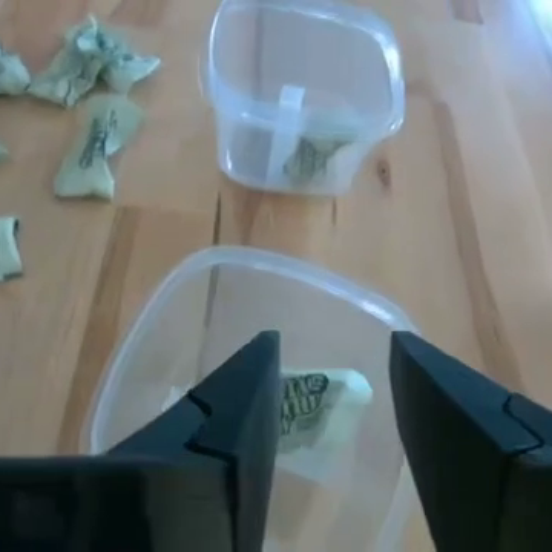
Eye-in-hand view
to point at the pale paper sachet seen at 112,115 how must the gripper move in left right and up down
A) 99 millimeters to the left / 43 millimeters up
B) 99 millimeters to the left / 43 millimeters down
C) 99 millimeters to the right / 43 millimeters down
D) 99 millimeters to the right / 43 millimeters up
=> A) 99 millimeters to the left / 43 millimeters up
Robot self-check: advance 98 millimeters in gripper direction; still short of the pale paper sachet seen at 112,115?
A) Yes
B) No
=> A) Yes
